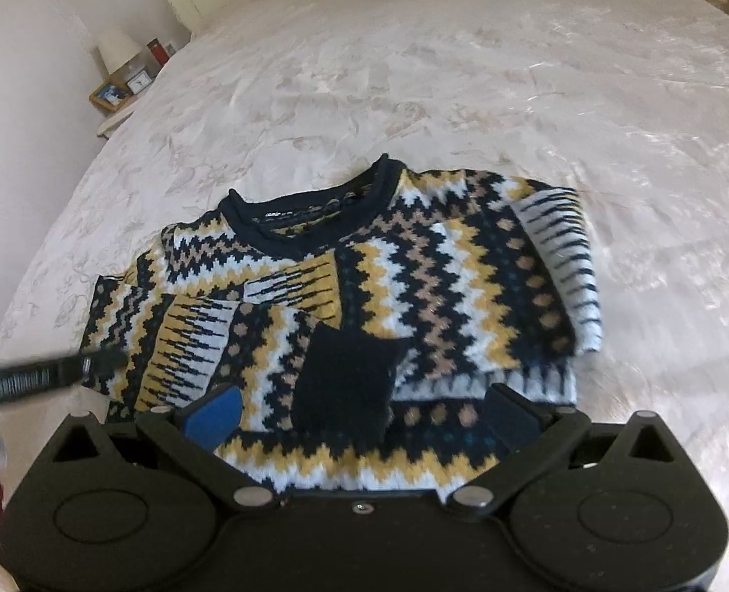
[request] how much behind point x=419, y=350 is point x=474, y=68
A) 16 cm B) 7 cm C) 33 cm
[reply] A) 16 cm
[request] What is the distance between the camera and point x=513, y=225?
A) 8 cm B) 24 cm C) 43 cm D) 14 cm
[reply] B) 24 cm
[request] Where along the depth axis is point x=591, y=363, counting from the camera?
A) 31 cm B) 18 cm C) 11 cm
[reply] B) 18 cm
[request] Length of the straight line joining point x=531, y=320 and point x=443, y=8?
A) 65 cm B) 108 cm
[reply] A) 65 cm
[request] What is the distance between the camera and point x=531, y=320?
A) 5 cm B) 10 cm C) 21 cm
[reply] C) 21 cm
